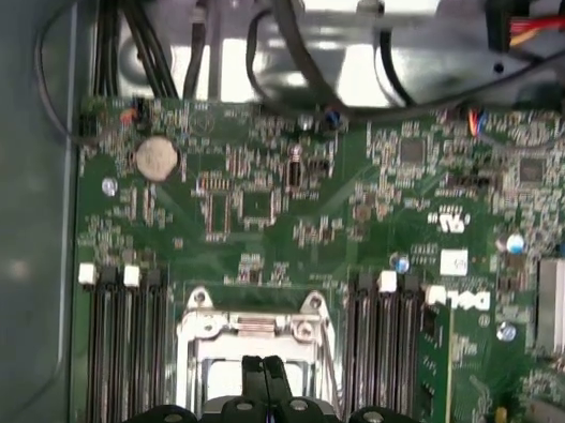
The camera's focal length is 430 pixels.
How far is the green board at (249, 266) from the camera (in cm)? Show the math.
Real size ~ 22.5 cm
Endpoints: (76, 256), (537, 284)
Size in the image = sqrt((537 - 76)**2 + (284 - 256)**2) = 462 px
Distance = focal length * real size / size in the image = 430 * 22.5 / 462 = 20.9 cm
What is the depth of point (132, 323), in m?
0.203
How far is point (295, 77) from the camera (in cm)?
21.9
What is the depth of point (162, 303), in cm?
20.5
